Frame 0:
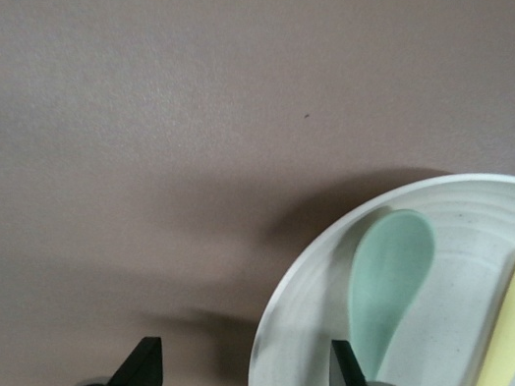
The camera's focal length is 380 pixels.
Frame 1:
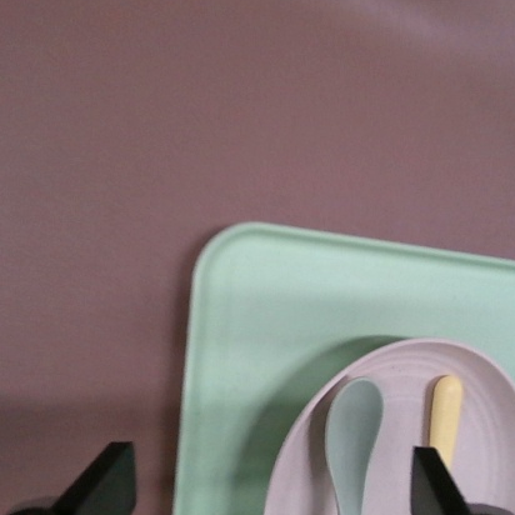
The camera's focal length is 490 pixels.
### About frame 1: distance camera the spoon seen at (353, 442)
Approx. 280 mm

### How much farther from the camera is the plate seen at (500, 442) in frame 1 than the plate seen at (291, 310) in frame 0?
135 mm

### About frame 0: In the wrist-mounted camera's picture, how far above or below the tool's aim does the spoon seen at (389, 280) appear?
Up 33 mm

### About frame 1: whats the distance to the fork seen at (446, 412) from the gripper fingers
Approx. 175 mm

